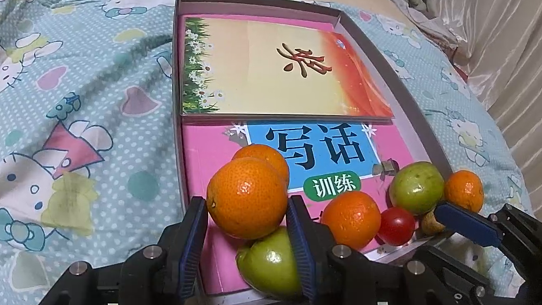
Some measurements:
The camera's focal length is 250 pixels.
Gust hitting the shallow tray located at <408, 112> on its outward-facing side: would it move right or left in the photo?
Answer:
left
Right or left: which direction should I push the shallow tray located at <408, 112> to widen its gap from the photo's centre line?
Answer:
right
